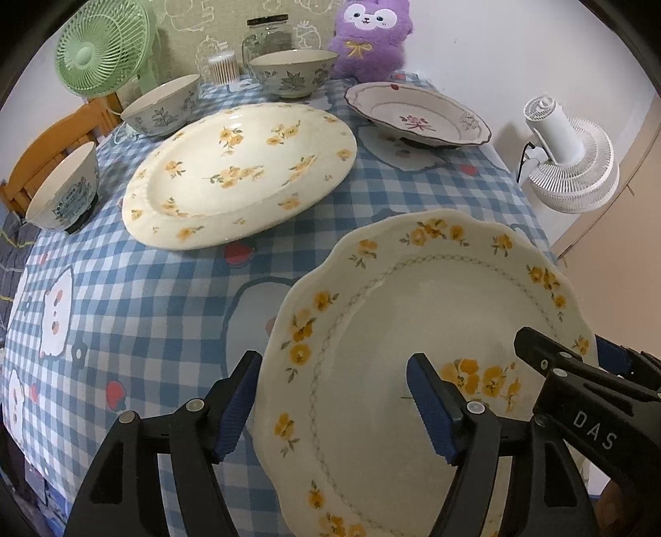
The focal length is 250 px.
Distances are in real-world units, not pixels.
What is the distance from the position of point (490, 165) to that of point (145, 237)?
13.28 inches

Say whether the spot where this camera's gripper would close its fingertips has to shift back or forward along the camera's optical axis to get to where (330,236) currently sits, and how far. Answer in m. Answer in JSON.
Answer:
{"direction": "forward", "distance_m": 0.041}

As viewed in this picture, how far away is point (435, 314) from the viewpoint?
139mm

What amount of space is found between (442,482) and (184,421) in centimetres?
12.7

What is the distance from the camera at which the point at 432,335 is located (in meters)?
0.135

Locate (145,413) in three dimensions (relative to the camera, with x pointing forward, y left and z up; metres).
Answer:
(0.114, 0.119, -0.079)

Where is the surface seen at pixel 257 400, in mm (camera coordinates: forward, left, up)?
(93, 31, -46)

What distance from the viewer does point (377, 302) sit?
0.444 ft

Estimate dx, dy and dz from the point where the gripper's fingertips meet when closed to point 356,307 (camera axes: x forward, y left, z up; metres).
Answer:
(0.001, -0.012, 0.025)

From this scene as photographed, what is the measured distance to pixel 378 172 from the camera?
0.673 feet

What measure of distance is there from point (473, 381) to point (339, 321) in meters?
0.086

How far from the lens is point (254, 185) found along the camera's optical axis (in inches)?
7.38

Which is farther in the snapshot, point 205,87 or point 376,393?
point 205,87

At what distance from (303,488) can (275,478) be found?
1.4 cm

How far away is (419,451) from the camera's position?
10.7 cm

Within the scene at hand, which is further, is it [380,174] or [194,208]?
[380,174]

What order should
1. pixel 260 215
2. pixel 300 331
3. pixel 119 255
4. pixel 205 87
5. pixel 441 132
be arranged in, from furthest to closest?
1. pixel 205 87
2. pixel 441 132
3. pixel 119 255
4. pixel 260 215
5. pixel 300 331

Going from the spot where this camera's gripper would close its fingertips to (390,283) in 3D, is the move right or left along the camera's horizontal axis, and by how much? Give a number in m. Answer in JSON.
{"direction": "right", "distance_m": 0.032}

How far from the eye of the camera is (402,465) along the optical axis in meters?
0.104

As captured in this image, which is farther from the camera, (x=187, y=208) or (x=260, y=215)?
(x=187, y=208)

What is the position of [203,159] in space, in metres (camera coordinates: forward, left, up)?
(0.206, 0.129, 0.129)

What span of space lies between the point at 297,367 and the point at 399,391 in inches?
2.16

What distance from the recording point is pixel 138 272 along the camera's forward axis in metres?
0.158

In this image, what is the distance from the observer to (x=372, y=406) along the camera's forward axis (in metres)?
0.117

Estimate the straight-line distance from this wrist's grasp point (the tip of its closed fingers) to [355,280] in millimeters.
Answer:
41

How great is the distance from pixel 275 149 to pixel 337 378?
206mm

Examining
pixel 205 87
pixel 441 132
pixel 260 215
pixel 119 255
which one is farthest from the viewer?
pixel 205 87
